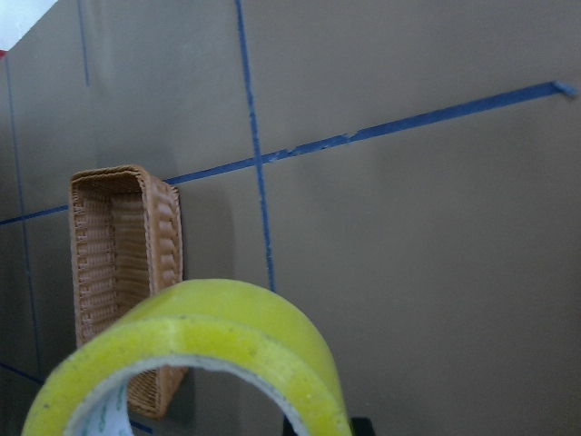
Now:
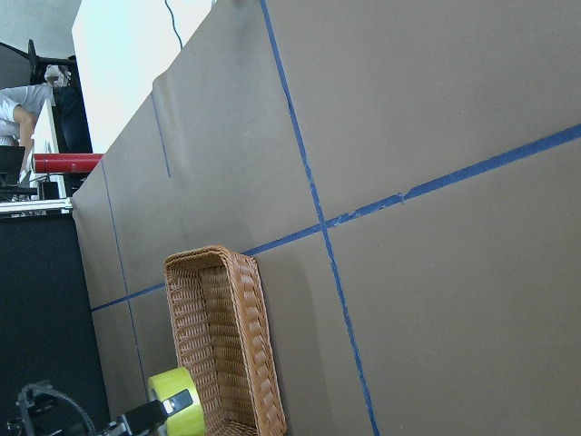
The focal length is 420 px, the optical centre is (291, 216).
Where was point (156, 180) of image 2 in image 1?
[71, 87]
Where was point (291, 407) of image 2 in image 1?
hidden
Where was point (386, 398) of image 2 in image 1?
hidden
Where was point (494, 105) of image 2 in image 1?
[460, 52]
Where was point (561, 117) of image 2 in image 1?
[525, 74]
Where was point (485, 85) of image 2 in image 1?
[455, 29]
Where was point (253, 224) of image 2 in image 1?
[180, 151]
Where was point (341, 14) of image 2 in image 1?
out of view
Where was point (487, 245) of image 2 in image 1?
[425, 198]
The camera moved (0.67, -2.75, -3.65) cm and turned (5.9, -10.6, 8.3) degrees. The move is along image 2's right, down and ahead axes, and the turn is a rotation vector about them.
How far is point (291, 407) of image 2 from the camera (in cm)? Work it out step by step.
Match in image 1: hidden, so can't triangulate
Estimated depth: about 63.0 cm
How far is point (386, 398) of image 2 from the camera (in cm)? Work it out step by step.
Match in image 1: hidden, so can't triangulate
Estimated depth: about 49.0 cm
